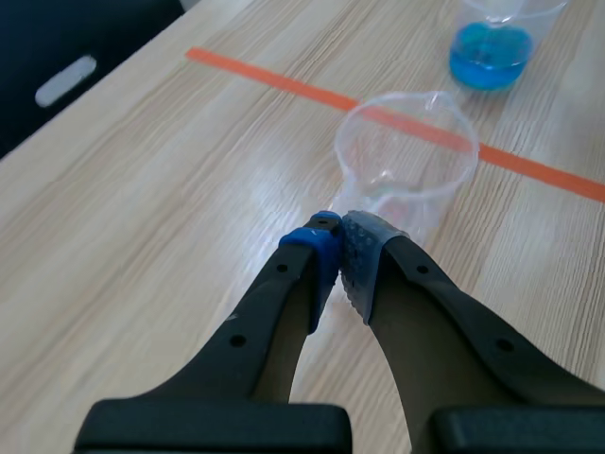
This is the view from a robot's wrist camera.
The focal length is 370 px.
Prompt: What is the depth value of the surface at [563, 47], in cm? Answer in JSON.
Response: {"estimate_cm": 42.3}

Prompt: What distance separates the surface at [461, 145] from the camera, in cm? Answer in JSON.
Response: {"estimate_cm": 35.8}

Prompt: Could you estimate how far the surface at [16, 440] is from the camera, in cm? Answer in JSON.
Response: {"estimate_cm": 25.2}

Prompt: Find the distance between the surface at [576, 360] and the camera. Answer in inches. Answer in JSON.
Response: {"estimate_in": 9.9}

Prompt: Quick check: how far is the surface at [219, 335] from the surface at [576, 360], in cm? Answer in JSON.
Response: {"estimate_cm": 28.1}

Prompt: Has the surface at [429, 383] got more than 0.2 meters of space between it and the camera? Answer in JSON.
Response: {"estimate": false}

